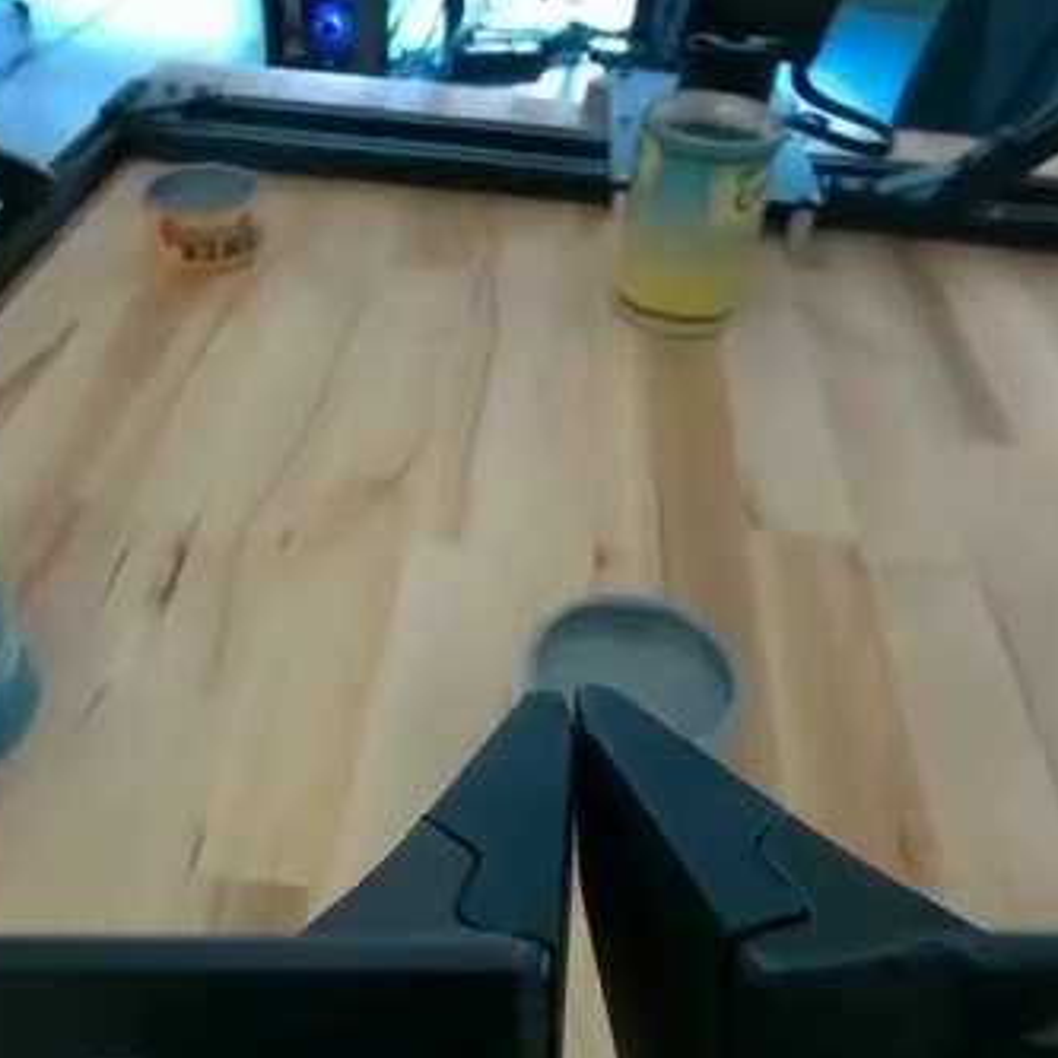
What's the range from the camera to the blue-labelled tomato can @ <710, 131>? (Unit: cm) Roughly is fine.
47 cm

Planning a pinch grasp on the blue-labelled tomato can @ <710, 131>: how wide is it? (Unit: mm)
63 mm

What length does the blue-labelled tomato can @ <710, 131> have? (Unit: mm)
110 mm

